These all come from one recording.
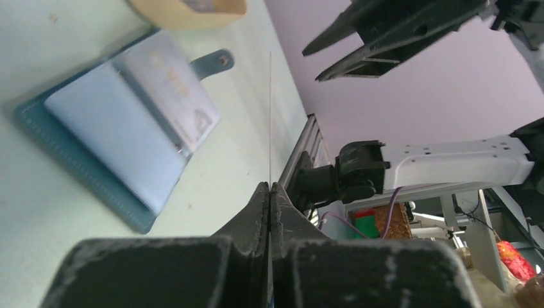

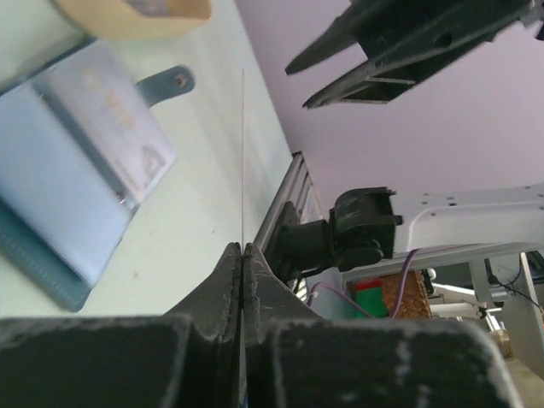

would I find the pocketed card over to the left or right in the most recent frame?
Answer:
Left
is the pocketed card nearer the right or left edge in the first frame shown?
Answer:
Left
